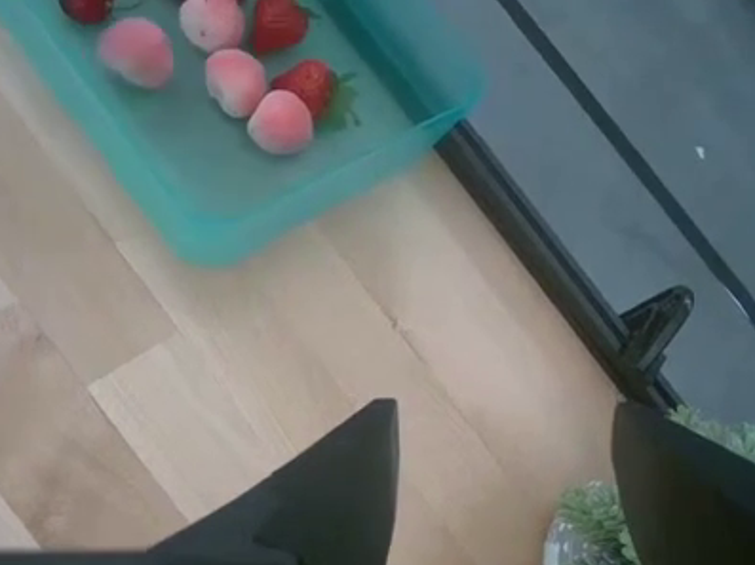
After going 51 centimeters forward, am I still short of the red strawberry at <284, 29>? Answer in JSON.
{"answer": false}

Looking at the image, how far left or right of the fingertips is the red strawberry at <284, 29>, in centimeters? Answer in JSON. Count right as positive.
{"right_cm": -10.6}

